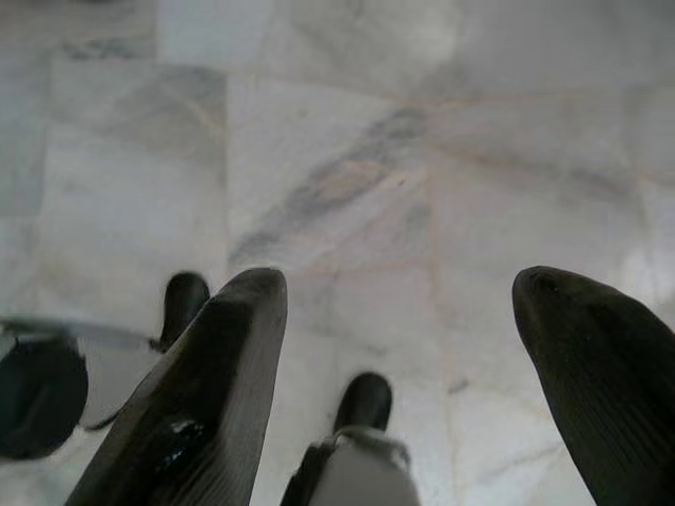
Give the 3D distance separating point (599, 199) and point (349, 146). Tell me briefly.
They're about 15.5 inches apart.
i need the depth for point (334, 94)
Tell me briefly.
Around 27.4 inches.
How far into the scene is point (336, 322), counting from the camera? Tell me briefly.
Roughly 25.2 inches.
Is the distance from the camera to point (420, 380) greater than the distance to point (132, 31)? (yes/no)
no
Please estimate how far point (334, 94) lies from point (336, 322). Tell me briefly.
About 14.4 inches.
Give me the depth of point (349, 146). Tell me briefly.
26.8 inches from the camera.
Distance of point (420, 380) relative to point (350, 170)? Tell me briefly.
Around 13.1 inches, point to point.
